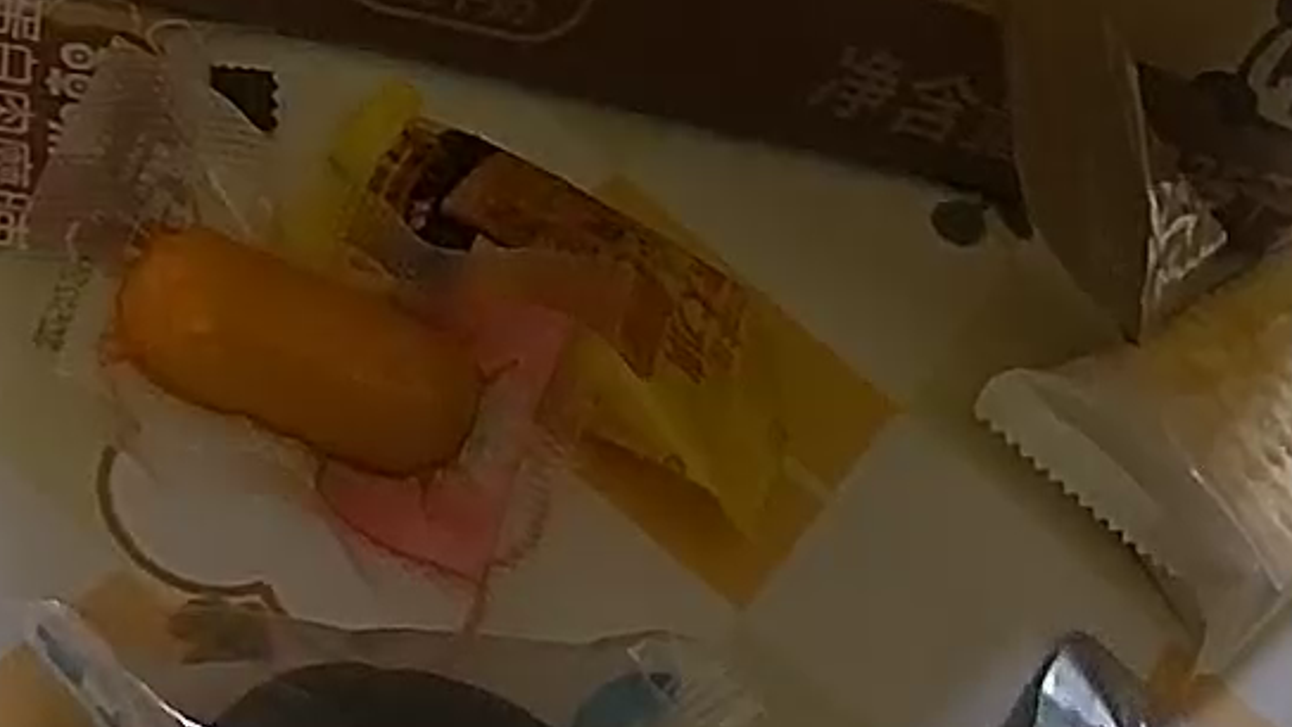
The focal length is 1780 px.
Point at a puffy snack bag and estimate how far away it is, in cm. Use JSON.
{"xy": [670, 376], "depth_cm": 21.7}
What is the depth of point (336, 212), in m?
0.214
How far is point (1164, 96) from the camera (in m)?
0.258
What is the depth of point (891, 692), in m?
0.217
